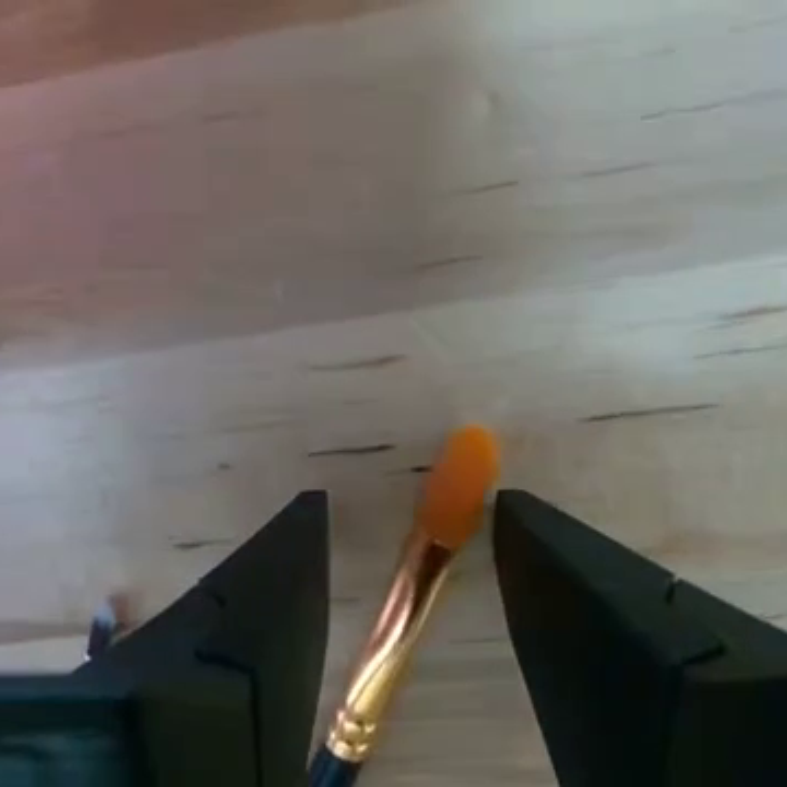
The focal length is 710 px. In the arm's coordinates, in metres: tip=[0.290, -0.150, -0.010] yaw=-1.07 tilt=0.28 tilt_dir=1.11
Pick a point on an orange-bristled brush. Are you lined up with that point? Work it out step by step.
Orange-bristled brush: at (462, 477)
Where the gripper would land: (426, 510)
Gap right in the picture: about 0.005 m
Gap up in the picture: about 0.005 m
Picture right, in the arm's axes = (cos(yaw), sin(yaw)) = (cos(-1.07), sin(-1.07)) = (0.480, -0.877)
Picture up, in the arm's axes = (-sin(yaw), cos(yaw)) = (0.877, 0.480)
Move = gap right * picture right + gap up * picture up = 0.005 * (0.480, -0.877) + 0.005 * (0.877, 0.480) = (0.007, -0.002) m
Target = tip + move = (0.290, -0.150) + (0.007, -0.002) = (0.297, -0.152) m
Distance to move = sqrt(0.007^2 + (-0.002)^2) = 0.007 m
Lined up (within 0.02 m)? 0.007 < 0.02, so yes
